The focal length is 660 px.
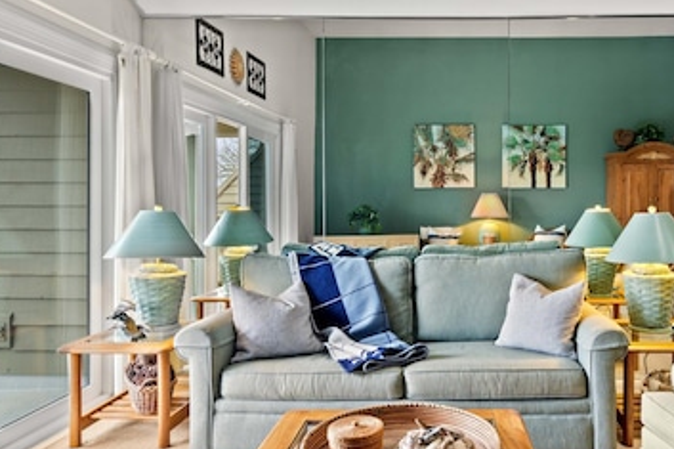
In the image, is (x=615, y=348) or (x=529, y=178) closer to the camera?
(x=615, y=348)

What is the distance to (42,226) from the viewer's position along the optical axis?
3.59 meters

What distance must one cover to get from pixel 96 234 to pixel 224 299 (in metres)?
0.79

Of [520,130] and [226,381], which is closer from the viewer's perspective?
[226,381]

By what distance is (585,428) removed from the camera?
281 cm

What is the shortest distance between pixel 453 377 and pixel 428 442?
1.13m

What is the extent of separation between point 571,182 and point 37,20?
2956 millimetres

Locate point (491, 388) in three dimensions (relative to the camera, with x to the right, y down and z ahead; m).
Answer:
(0.69, 0.73, 2.84)

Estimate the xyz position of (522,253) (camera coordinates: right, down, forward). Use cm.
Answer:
(101, 16, 348)

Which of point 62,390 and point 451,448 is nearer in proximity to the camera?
point 451,448

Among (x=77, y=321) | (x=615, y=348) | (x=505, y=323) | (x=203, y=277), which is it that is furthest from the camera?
(x=203, y=277)

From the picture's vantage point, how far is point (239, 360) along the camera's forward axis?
10.4 feet

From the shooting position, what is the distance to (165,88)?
4156 mm

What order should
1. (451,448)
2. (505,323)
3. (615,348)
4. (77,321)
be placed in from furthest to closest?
(77,321), (505,323), (615,348), (451,448)

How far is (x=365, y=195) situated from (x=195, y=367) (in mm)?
1528

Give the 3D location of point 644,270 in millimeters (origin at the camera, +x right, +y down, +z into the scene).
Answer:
(1560, 236, 3141)

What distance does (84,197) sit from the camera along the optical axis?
12.9 ft

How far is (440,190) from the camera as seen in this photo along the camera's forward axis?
3995mm

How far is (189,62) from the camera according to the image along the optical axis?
442 cm

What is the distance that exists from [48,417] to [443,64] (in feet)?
9.50

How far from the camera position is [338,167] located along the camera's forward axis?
4.13 meters

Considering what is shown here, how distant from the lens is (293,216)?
425 cm

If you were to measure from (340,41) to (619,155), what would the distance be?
1872mm
